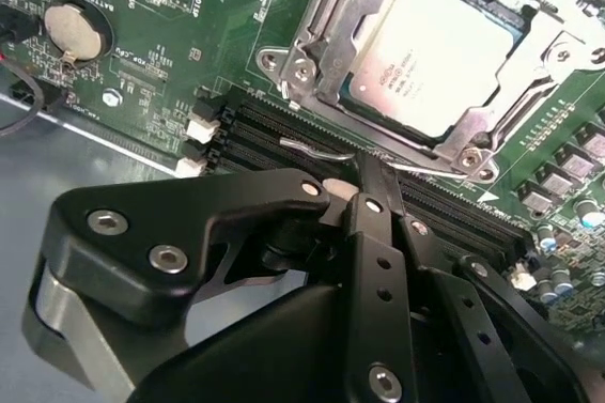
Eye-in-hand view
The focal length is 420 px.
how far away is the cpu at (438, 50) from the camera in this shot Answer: roughly 13.5 cm
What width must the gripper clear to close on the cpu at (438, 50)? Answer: roughly 4.4 cm
